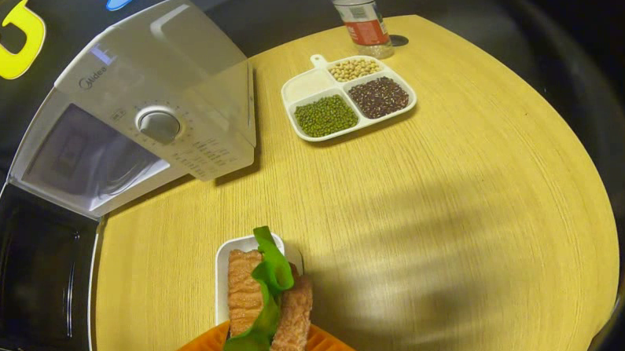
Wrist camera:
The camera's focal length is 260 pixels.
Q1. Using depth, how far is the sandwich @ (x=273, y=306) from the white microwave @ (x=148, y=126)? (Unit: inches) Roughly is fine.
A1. 8 in.

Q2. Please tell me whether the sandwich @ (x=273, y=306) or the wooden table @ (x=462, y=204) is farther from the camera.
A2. The wooden table.

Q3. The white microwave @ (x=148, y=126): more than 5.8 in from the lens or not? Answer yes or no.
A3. Yes.

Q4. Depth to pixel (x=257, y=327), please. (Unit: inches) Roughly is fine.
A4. 3 in.

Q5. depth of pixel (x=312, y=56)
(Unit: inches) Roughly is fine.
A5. 15 in.

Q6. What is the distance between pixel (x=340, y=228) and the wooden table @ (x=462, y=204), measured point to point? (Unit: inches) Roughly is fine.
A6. 5 in.

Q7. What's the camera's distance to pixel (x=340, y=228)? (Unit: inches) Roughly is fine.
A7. 9 in.

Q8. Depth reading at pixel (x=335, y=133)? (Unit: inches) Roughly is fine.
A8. 11 in.

